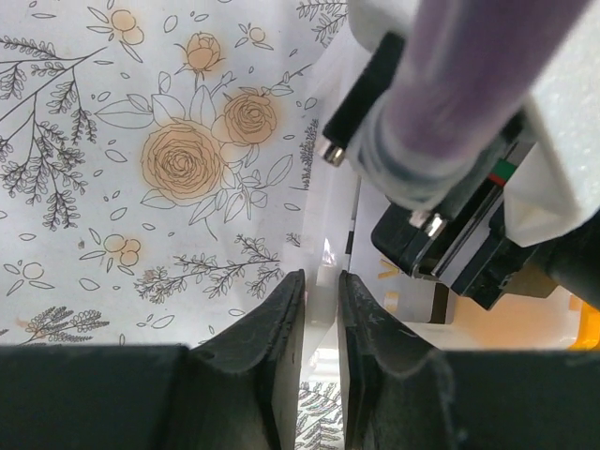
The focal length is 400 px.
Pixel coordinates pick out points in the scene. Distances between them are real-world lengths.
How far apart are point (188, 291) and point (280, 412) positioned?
0.492 feet

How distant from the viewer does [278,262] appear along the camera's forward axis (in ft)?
0.713

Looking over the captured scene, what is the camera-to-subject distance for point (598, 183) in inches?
1.86

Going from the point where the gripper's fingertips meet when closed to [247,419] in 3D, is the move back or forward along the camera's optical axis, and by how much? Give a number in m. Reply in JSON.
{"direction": "back", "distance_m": 0.096}

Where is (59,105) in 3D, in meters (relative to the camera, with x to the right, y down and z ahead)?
(-0.112, -0.056, 0.195)

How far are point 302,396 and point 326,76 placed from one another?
0.176m

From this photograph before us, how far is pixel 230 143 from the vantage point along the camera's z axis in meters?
0.211

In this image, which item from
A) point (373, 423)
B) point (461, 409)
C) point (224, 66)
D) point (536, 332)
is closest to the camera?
point (461, 409)

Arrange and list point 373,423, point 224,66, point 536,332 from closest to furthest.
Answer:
1. point 373,423
2. point 536,332
3. point 224,66

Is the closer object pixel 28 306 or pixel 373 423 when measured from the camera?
pixel 373 423

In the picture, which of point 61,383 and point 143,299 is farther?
point 143,299

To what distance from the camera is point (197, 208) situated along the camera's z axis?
20.8 centimetres

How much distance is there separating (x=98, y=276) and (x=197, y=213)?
5.5 cm

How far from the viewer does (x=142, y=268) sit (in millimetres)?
204

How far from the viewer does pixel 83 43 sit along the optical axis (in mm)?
196

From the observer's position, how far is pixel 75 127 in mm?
196

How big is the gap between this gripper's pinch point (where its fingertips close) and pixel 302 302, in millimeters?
30

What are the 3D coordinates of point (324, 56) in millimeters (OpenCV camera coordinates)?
(14, -92, 219)

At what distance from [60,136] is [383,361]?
0.191 m

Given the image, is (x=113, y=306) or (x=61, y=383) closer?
(x=61, y=383)

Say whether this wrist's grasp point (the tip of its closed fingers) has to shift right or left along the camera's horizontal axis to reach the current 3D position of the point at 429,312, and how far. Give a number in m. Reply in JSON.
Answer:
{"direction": "right", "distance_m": 0.068}

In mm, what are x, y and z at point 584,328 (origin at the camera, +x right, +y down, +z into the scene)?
(126, 46, 168)

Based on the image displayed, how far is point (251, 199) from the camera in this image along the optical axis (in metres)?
0.214

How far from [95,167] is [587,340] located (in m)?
0.243

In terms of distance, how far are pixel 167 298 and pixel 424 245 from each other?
0.148m

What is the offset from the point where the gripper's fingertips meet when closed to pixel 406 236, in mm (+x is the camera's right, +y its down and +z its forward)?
(19, -17, -46)

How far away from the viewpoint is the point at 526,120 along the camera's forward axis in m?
0.046
